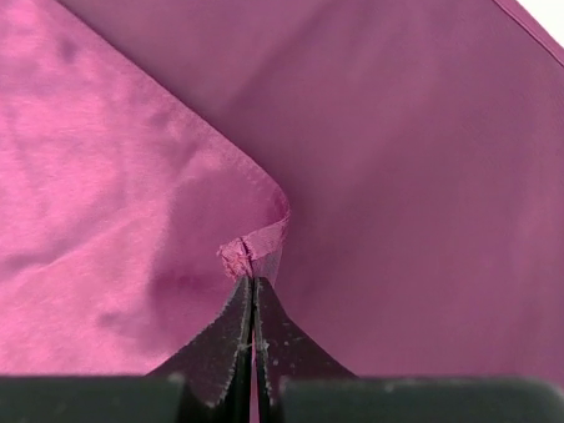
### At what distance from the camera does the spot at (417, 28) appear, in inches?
8.7

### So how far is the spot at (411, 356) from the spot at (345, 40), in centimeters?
14.9

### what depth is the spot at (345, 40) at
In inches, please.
8.5

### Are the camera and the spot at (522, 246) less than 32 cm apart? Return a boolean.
True

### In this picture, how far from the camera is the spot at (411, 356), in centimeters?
23.5

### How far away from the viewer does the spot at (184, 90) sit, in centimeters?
20.7

